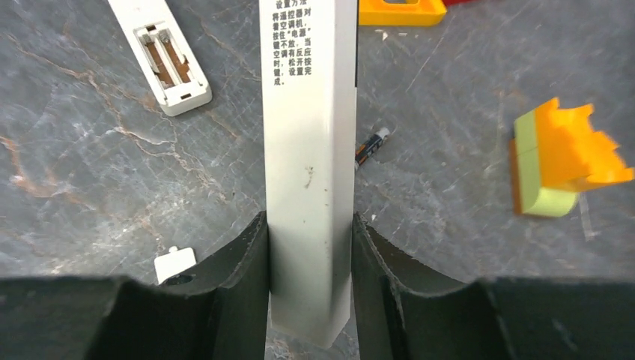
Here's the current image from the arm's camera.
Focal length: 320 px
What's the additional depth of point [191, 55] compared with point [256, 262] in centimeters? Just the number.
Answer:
12.7
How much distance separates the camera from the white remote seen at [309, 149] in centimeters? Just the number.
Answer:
11.1
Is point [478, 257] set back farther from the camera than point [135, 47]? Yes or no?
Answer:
Yes.
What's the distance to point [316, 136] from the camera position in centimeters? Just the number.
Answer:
11.0
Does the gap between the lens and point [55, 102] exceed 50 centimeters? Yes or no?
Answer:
No.
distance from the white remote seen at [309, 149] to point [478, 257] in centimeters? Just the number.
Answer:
20.4
